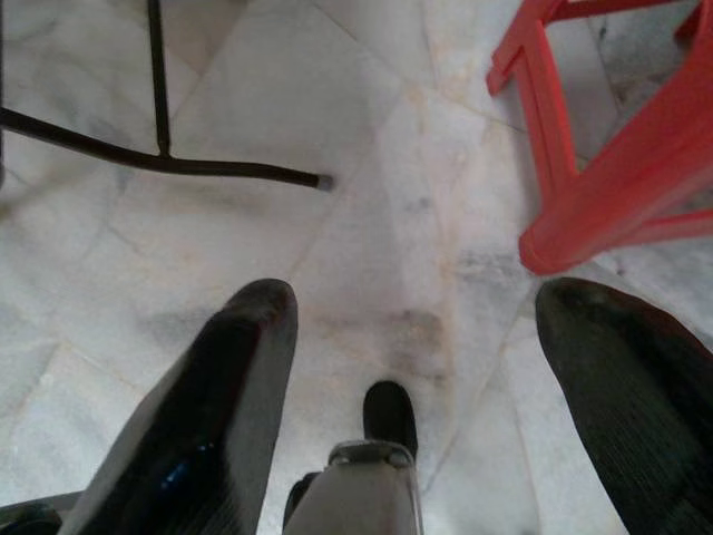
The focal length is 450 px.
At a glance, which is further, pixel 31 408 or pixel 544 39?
pixel 31 408

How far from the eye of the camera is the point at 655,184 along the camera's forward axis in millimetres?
382

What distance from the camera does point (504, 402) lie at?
0.623 m

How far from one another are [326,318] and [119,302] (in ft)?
1.103

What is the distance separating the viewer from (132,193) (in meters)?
0.756

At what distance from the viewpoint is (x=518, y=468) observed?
60.8 cm

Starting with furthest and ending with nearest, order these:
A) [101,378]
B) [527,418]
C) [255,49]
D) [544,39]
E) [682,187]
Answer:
[255,49]
[101,378]
[527,418]
[544,39]
[682,187]

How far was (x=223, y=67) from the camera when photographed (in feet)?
2.647

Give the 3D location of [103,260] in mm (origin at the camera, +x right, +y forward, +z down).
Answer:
(-415, 734, -7)

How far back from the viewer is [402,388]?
0.639 meters

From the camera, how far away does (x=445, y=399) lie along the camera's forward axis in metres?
0.632

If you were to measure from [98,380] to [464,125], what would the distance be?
2.278 feet

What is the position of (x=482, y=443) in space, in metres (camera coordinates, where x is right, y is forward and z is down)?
(0.172, 0.617, 0.244)

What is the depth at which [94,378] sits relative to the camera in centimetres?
69.6

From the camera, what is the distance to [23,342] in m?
0.721

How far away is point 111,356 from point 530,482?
0.639m

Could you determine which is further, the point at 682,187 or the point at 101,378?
the point at 101,378

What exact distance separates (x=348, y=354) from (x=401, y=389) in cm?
9.0

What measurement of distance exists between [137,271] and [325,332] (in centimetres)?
32.4

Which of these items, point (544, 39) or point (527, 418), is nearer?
point (544, 39)

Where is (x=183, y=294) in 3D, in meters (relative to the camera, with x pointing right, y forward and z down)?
(-0.272, 0.705, 0.047)

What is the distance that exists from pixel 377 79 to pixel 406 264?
31.8 cm

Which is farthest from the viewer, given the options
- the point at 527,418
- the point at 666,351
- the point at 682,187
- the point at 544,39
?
the point at 527,418
